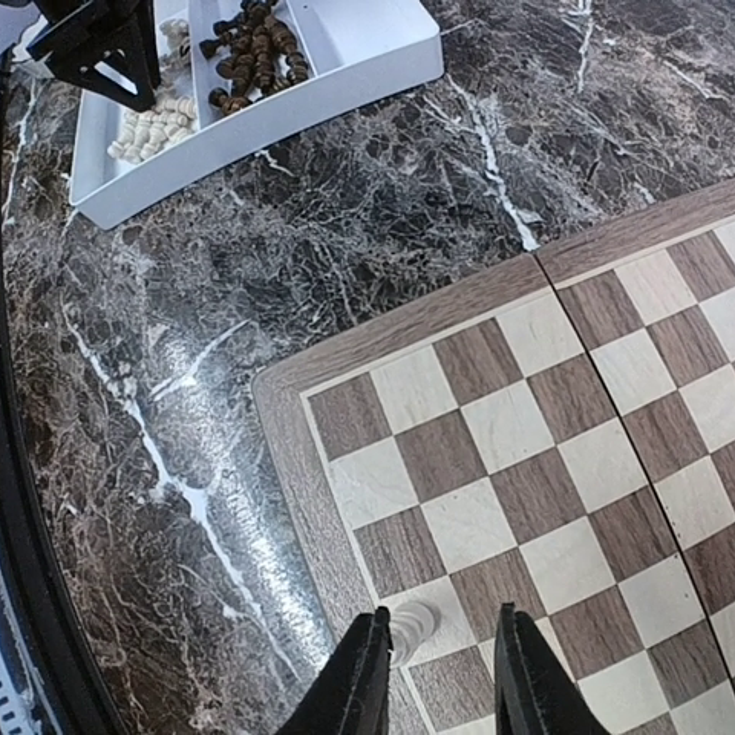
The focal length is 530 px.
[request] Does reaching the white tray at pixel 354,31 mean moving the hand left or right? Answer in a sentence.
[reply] In this image, the white tray at pixel 354,31 sits on the gripper's left.
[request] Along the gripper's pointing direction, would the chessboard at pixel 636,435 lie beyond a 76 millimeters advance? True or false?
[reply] True
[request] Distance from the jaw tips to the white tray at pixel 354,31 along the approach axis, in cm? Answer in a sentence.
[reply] To be level with the white tray at pixel 354,31, the gripper must still advance 34.8 centimeters.
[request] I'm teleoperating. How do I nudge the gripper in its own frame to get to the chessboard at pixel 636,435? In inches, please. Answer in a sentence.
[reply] Move the gripper 3.1 inches to the right, 1.0 inches down and 4.3 inches forward.
